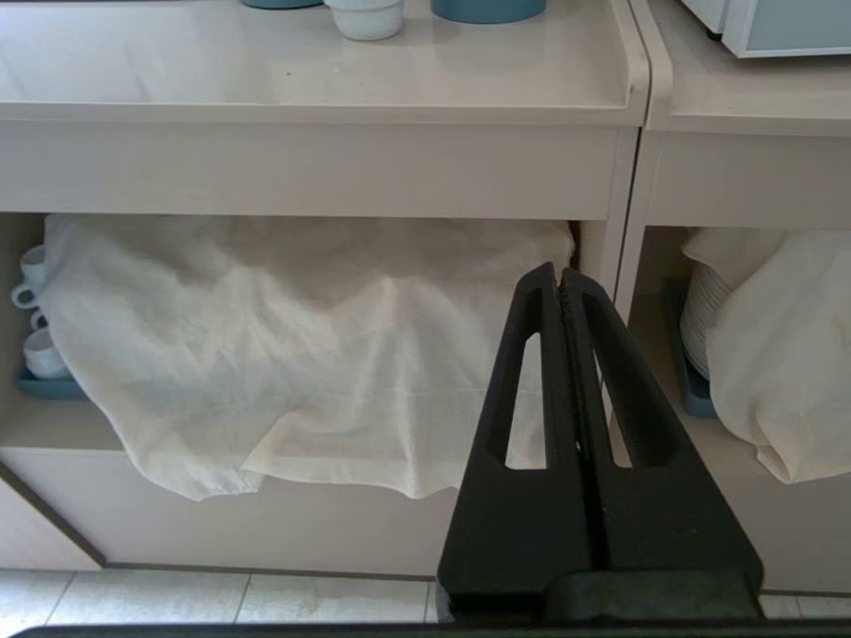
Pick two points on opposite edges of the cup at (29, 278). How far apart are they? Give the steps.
Actual size ~ 9.7 cm
Edge pixels: (21, 308), (40, 245)
Apparent size = sqrt((40 - 21)**2 + (308 - 245)**2) = 66 px
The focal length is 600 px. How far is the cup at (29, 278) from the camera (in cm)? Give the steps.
Depth = focal length * actual size / apparent size = 600 * 9.7 / 66 = 88.2 cm
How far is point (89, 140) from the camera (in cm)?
47.4
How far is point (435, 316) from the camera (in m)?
0.740
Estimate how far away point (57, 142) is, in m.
0.477
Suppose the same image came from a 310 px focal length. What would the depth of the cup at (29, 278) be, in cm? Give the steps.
Depth = focal length * actual size / apparent size = 310 * 9.7 / 66 = 45.6 cm
